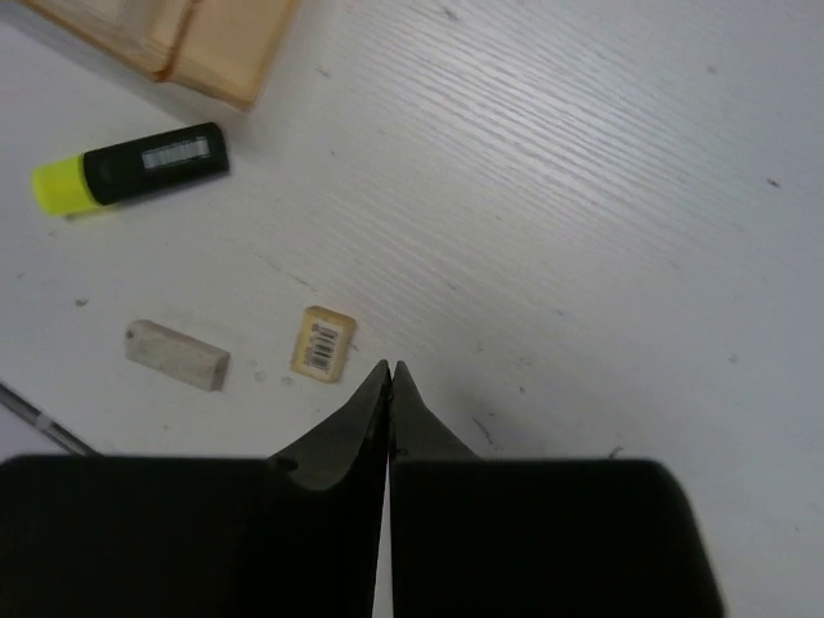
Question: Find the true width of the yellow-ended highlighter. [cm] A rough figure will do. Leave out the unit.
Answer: 3

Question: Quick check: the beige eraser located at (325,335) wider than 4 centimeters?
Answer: no

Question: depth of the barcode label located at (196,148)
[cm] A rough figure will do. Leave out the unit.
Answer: 24

